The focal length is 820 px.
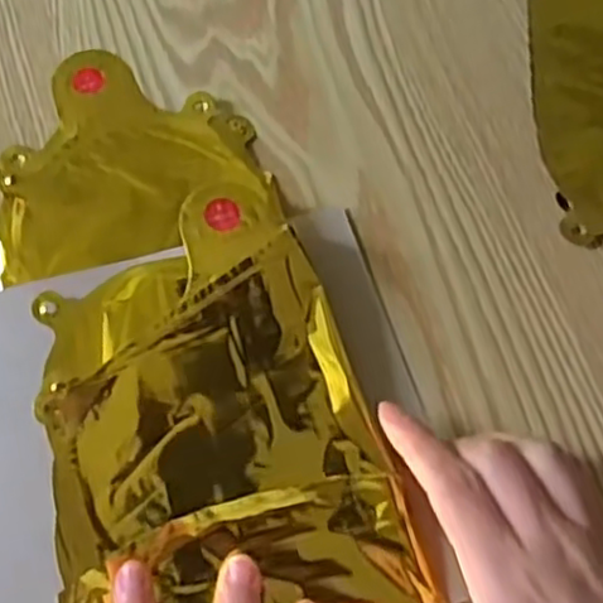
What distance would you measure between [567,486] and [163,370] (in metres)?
0.155

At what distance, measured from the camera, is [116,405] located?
336 millimetres

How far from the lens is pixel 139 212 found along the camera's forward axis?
0.370 m

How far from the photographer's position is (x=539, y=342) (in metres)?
0.389

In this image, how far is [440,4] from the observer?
0.438m

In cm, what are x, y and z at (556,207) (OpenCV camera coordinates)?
(11.8, -4.7, 40.9)

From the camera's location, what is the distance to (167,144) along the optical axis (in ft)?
1.245

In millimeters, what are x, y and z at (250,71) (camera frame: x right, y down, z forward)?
(-25, -116, 404)

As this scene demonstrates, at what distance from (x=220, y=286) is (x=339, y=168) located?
90mm

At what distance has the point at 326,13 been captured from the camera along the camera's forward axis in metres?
0.423

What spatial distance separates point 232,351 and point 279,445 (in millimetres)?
41

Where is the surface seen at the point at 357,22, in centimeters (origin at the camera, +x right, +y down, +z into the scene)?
(3.0, -14.8, 42.5)

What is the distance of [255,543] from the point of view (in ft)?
1.113

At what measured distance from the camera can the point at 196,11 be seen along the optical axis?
0.410 meters

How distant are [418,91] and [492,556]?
219mm

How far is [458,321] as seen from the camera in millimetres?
385
